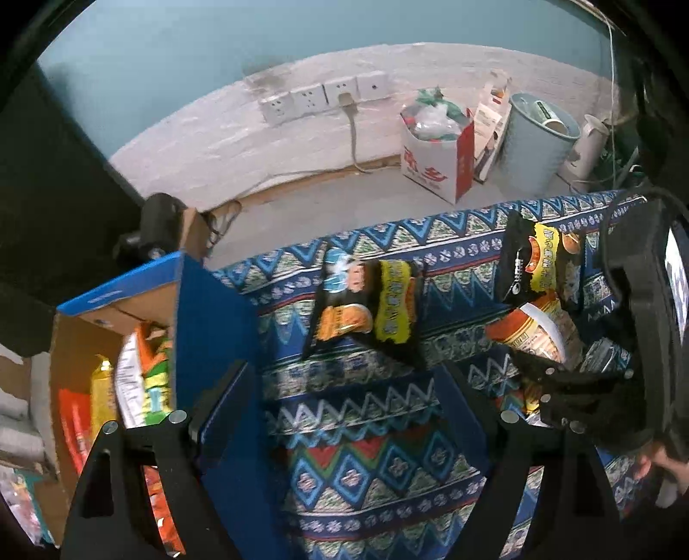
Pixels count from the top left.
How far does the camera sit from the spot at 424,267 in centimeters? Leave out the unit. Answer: 22.4
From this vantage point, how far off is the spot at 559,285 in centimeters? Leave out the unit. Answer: 18.1
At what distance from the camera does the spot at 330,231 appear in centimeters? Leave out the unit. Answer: 72.8
